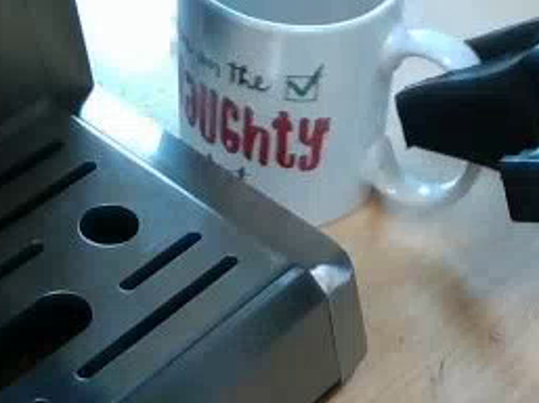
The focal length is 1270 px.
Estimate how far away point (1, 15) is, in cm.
40.0
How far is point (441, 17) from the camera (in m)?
0.598
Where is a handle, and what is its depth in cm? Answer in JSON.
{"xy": [410, 192], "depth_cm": 50.3}
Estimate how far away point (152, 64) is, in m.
0.551
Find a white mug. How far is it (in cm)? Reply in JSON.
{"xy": [292, 34], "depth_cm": 42.0}
